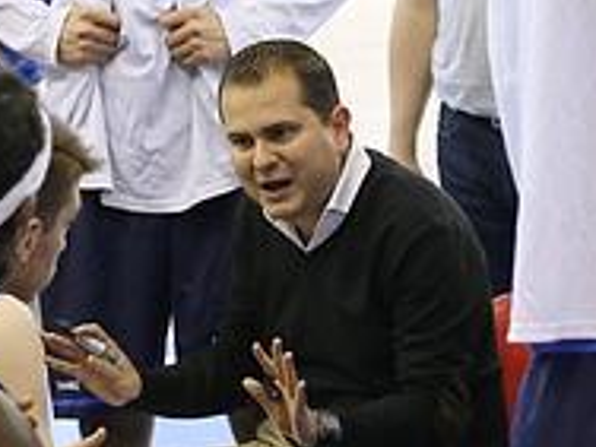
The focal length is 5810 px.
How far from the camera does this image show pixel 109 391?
8084mm

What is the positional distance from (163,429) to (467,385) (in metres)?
5.20

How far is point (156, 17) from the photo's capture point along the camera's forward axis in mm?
9869

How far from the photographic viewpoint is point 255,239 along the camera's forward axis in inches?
351

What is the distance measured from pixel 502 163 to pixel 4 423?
481 cm

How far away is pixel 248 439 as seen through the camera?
9682 mm

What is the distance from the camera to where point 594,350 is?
20.6ft

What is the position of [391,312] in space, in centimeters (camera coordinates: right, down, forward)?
(14, 13, 857)

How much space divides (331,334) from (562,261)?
94.8 inches

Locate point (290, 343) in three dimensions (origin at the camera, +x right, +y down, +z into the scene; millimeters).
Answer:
(-12, 181, 8717)

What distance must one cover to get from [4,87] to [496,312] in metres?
2.57

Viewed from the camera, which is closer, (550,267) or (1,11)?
(550,267)

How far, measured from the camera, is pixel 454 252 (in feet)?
27.8

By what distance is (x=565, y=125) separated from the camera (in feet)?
20.5

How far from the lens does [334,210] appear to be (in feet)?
28.4

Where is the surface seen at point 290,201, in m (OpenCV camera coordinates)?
(-0.01, -0.03, 8.62)

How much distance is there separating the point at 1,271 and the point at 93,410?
390 cm

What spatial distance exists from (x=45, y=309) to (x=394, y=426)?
2.00 m

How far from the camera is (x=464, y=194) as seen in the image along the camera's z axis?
10628 mm
